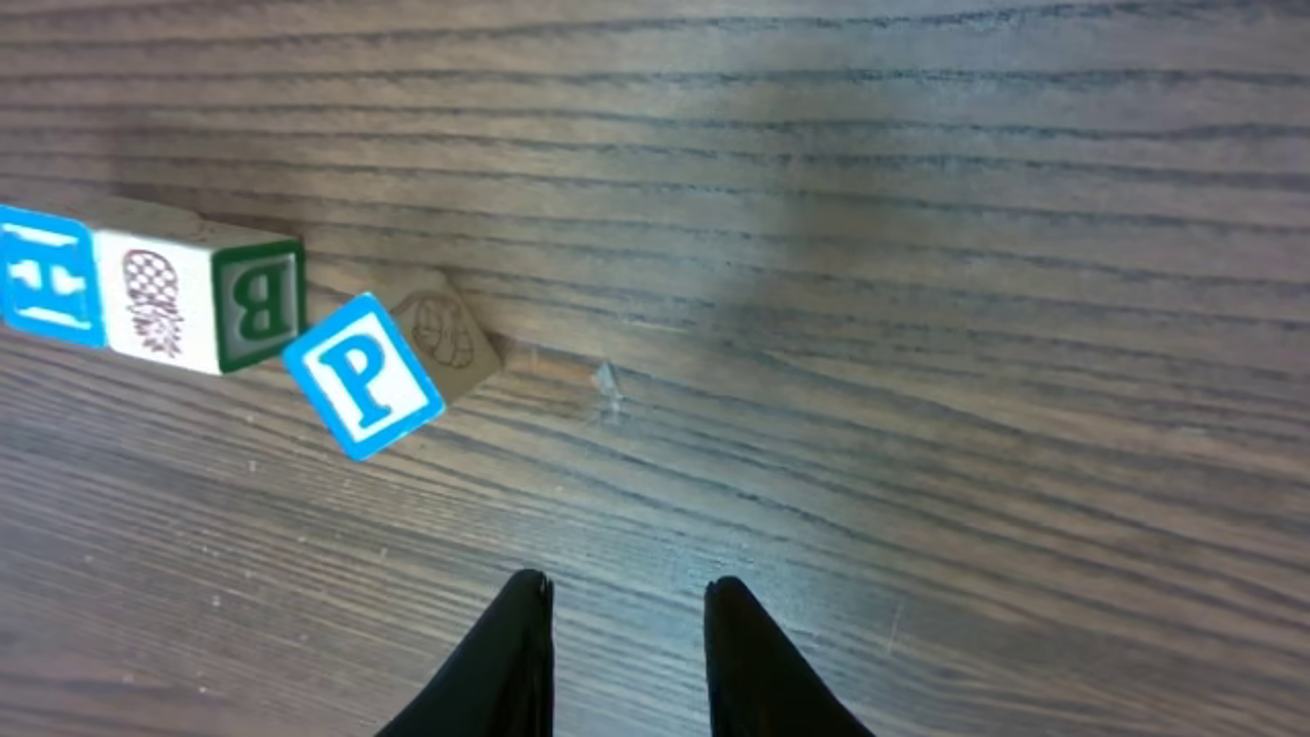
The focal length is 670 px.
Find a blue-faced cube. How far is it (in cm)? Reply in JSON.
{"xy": [353, 361], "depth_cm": 14.2}
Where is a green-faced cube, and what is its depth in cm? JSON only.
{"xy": [201, 279], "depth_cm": 14.6}
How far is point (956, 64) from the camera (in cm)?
12.8
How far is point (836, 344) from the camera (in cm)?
14.8
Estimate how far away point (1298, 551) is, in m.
0.14
